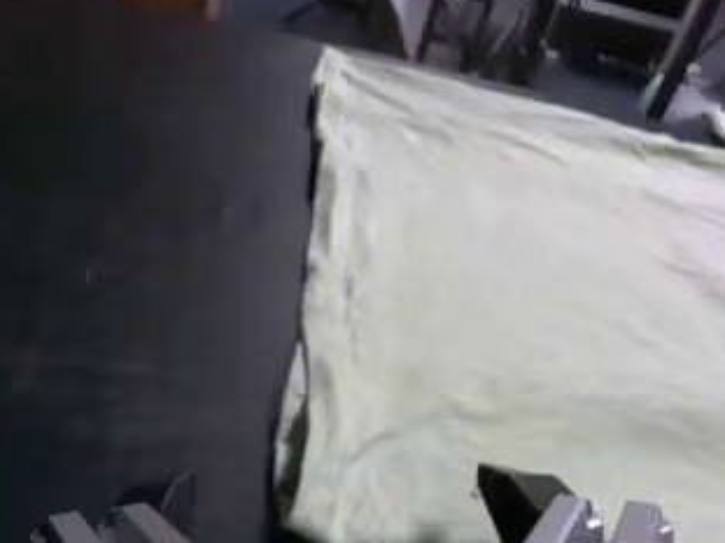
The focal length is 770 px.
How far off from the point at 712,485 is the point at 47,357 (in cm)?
24.0

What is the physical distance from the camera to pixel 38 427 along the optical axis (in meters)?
0.229

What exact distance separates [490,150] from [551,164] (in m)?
0.042

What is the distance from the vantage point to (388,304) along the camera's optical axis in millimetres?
331

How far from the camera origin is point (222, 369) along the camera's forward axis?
0.274 m

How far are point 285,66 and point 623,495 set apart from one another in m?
0.380

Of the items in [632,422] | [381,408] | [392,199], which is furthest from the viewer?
[392,199]

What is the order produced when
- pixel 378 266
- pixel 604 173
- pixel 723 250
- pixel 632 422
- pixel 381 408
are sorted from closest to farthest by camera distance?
pixel 381 408 → pixel 632 422 → pixel 378 266 → pixel 723 250 → pixel 604 173

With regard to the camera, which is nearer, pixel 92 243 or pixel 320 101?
pixel 92 243

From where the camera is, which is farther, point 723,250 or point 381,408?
point 723,250

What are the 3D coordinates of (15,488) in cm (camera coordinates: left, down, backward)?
(9.9, 6.2, -21.0)

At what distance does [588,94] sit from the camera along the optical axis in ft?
11.515

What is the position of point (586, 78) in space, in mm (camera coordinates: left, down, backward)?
(-1046, -906, -3710)

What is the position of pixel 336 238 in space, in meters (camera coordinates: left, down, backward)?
(0.013, -0.015, -0.360)

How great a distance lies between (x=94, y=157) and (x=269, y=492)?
21.6 centimetres

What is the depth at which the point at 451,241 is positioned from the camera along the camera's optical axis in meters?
0.392

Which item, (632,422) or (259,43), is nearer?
(632,422)

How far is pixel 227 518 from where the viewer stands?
222mm

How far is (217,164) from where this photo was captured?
40.2cm

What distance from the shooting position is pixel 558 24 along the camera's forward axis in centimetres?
398.5

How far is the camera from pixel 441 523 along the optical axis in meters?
0.234

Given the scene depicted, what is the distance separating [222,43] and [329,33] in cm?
288.8
